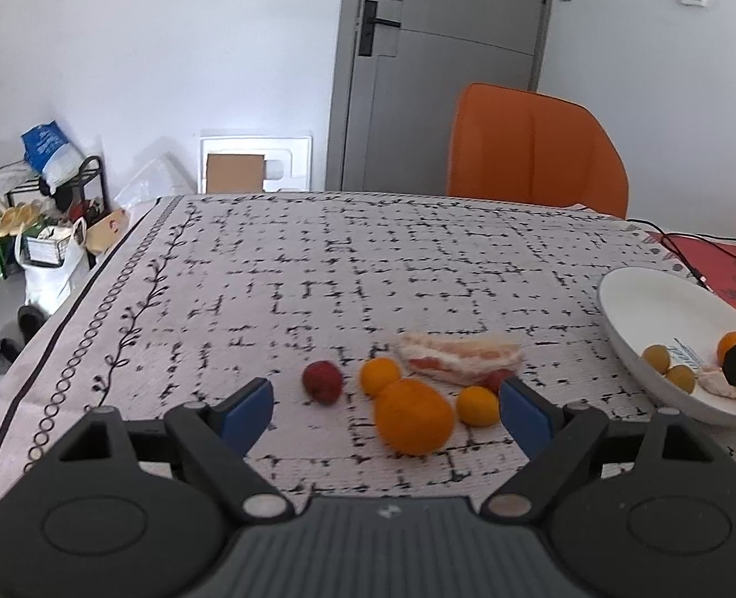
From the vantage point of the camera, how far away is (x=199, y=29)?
1.271 meters

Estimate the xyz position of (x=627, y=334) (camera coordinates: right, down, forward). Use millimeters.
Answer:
(214, 31, 296)

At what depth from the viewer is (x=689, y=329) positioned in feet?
1.022

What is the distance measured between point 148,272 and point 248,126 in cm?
140.9

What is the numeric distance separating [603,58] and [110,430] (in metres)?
1.614

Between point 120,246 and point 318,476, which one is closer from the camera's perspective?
point 318,476

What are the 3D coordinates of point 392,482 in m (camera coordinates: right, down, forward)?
(0.012, 0.092, 0.194)

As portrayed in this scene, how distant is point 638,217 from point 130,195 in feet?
5.836

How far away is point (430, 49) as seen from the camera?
1433 millimetres

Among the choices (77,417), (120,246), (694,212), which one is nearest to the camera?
(77,417)

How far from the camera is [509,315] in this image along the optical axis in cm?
32.1

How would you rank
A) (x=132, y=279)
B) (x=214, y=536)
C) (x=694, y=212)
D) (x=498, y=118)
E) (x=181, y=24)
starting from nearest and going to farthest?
(x=214, y=536), (x=132, y=279), (x=498, y=118), (x=694, y=212), (x=181, y=24)

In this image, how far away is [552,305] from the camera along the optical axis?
1.115 ft

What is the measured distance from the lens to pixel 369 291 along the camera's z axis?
32.7cm

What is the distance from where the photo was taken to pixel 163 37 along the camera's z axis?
4.116 feet

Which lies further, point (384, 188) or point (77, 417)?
point (384, 188)

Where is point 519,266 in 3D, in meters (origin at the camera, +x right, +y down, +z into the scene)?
(0.147, -0.031, 0.386)

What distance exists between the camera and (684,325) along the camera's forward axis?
12.42 inches

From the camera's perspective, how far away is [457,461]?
0.678ft

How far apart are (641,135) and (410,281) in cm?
115.8

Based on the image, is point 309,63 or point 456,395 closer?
point 456,395

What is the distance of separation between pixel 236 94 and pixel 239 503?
66.90 inches

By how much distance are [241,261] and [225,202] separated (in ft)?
0.505
